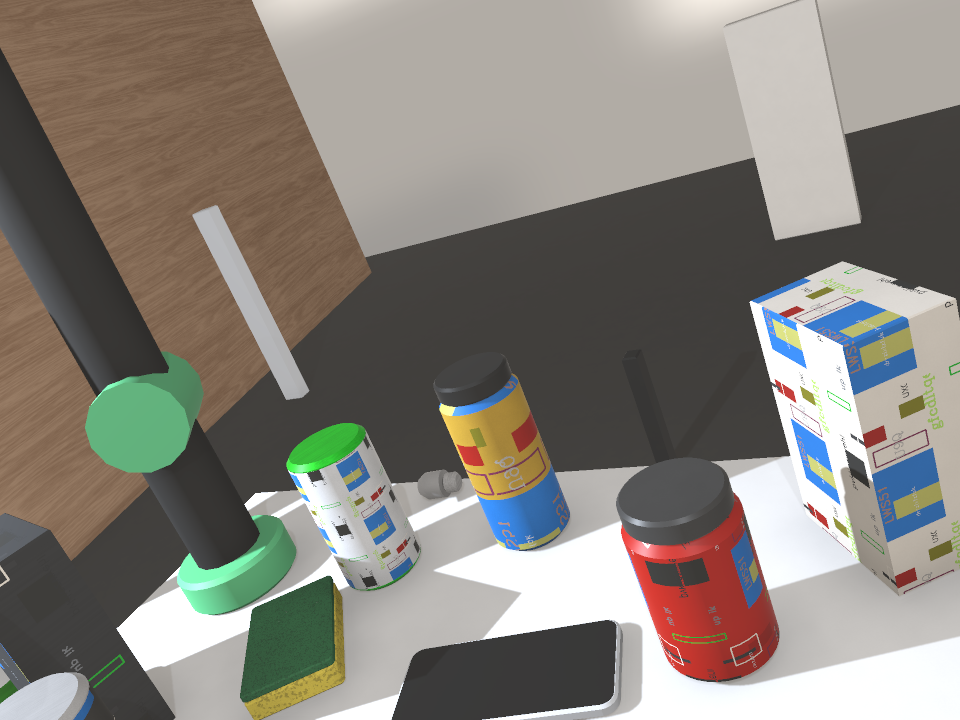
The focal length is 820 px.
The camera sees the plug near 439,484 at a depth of 73.5 cm.
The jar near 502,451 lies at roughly 58.8 cm from the camera.
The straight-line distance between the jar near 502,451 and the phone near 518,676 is 15.4 cm.
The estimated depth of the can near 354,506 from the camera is 62.3 cm.
